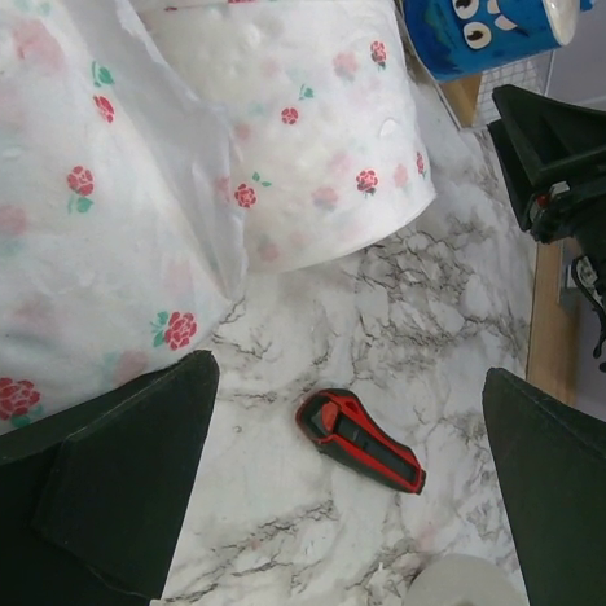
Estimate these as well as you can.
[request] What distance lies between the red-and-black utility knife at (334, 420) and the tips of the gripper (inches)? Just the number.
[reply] 6.6
